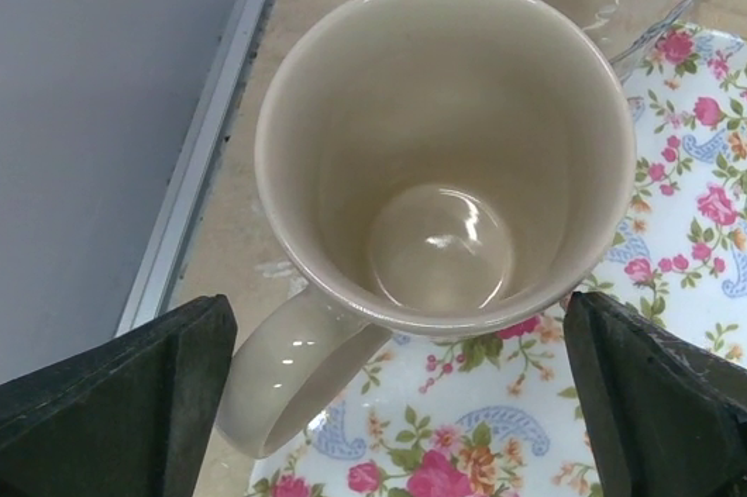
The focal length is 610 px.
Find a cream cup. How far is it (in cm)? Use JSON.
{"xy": [448, 158], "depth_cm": 24.2}
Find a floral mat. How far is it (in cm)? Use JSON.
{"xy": [729, 216], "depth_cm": 28.7}
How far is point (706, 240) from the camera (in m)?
0.283
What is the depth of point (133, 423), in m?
0.096
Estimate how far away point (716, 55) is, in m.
0.308
